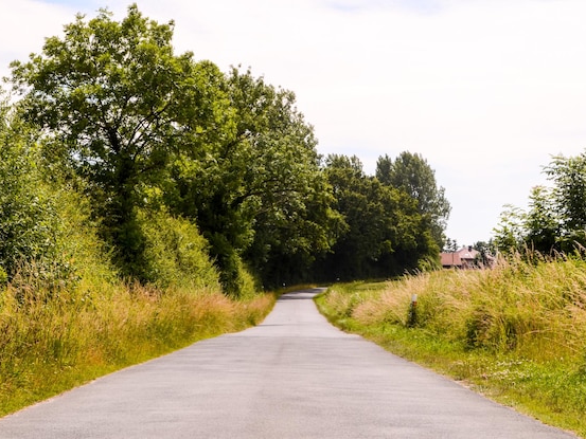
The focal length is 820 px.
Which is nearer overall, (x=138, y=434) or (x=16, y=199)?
(x=138, y=434)

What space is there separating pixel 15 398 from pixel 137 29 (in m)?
30.3

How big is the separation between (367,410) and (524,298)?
10.6 meters

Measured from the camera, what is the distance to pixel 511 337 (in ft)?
63.3

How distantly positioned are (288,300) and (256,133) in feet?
67.1

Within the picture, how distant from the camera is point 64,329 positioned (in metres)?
15.9

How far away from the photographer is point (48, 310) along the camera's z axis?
16.3 meters

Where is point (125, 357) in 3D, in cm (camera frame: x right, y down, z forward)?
(-391, 322, 1922)

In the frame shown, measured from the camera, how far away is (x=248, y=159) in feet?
184

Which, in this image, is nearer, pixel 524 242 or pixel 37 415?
pixel 37 415

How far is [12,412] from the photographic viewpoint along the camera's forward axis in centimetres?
1084

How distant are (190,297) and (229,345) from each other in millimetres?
7561

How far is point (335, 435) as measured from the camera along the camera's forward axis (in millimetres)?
8649

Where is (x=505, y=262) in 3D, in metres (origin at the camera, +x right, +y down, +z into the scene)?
(6.06, 1.24, 23.43)

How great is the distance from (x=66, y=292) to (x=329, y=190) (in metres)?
52.2

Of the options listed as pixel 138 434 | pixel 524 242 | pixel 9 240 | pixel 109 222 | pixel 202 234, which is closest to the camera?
pixel 138 434

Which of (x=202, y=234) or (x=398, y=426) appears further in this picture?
(x=202, y=234)

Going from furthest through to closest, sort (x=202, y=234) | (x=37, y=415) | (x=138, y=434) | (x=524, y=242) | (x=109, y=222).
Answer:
1. (x=202, y=234)
2. (x=109, y=222)
3. (x=524, y=242)
4. (x=37, y=415)
5. (x=138, y=434)

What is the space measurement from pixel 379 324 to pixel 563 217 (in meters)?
11.0

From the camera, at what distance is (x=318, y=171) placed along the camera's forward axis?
60.8 meters

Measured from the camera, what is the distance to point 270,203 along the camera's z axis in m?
61.7

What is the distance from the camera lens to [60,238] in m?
22.3

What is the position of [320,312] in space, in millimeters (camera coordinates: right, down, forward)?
(1994, 6750, 59564)
